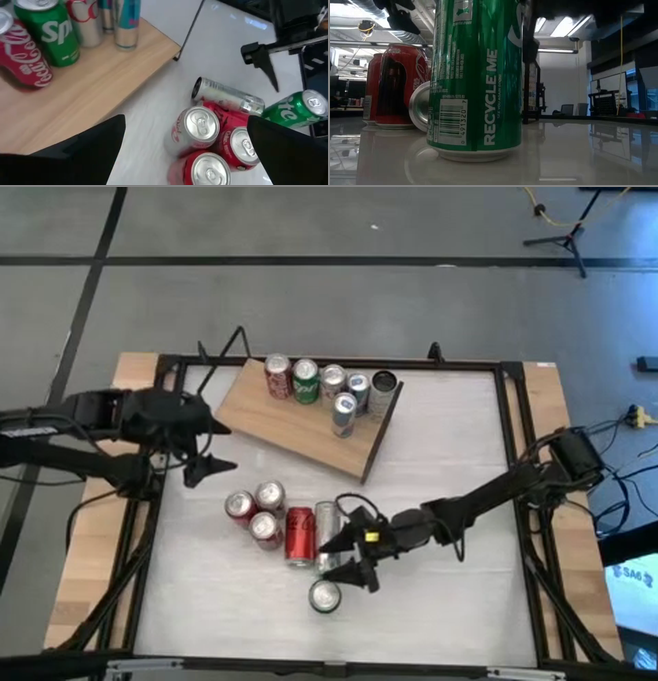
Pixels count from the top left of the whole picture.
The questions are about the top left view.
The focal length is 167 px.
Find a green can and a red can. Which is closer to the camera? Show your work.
Green can: at (295, 109), depth ≈ 31.2 cm
Red can: at (23, 51), depth ≈ 21.6 cm
Depths: 21.6 < 31.2
Closer to the camera: red can
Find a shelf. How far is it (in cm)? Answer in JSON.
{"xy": [87, 87], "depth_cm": 31.0}
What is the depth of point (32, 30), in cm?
23.2
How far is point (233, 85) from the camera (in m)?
0.45
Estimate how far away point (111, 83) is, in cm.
32.5
